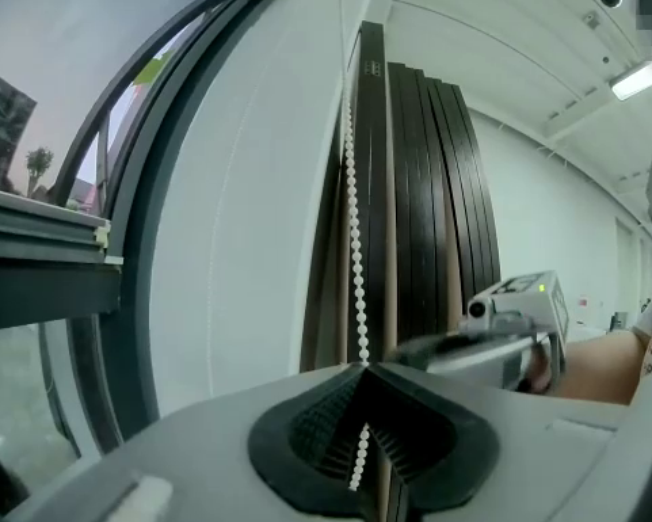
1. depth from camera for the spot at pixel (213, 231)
Maybe 29.1 cm.
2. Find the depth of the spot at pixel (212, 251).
I'd say 28.9 cm.
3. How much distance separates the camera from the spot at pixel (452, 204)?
44.3 cm from the camera.
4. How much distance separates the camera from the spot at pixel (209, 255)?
Approximately 28.9 cm.
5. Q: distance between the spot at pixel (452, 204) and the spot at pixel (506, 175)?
Just about 167.2 cm.
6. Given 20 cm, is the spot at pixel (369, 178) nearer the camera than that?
no
